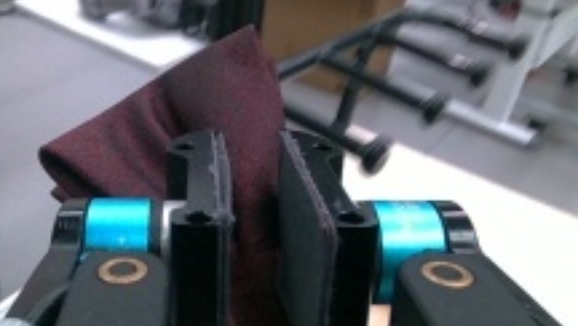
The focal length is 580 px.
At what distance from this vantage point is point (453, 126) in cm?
199.4

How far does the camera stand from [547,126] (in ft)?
6.86

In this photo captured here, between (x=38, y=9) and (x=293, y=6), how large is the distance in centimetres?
112.3

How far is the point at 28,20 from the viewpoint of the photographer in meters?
2.25

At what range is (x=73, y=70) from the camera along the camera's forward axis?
1947 mm

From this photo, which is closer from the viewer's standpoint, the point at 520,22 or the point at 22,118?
the point at 22,118

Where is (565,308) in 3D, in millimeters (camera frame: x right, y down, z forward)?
(179, 96, 417)

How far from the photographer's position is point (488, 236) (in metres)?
0.48

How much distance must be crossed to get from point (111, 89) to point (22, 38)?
0.54 metres

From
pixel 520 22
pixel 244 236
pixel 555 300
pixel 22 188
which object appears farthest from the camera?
pixel 520 22

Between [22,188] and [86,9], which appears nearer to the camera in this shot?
[22,188]

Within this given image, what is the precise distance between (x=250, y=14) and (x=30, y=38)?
1241 mm

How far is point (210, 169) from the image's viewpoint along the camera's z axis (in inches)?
3.65

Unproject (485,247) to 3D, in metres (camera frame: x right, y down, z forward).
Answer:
(0.143, 0.063, 0.464)

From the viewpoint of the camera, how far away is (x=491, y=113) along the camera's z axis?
200.2 centimetres

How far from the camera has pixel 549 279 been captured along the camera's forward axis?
0.44 meters

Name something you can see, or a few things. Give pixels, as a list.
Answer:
- cloth [215, 116]

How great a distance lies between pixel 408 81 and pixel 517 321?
7.357 ft
